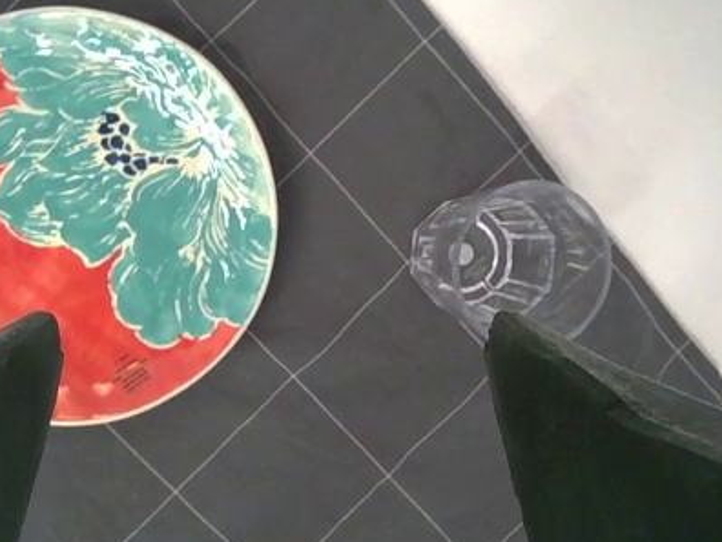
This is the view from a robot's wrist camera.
Q1. Looking at this photo, what's the depth of the spot at pixel (409,221)? Roughly is fine. Reply in plain English.
A1. The camera sees the spot at pixel (409,221) at a depth of 0.43 m.

Q2. camera to the spot at pixel (155,371) longer than camera to the spot at pixel (35,409)?
A2. Yes

Q3. Could you figure out which of the spot at pixel (55,382) and the spot at pixel (556,508) is farther away? Reply in plain English.
A3. Of the spot at pixel (55,382) and the spot at pixel (556,508), the more distant from the viewpoint is the spot at pixel (55,382).

Q4. Estimate the distance from the camera to the spot at pixel (250,438). Roughly is fine. Reply in plain English.
A4. From where the picture was taken, the spot at pixel (250,438) is about 0.42 m away.

Q5. The spot at pixel (679,513) — depth? Roughly is fine. Reply in plain English.
A5. The spot at pixel (679,513) has a depth from the camera of 0.08 m.

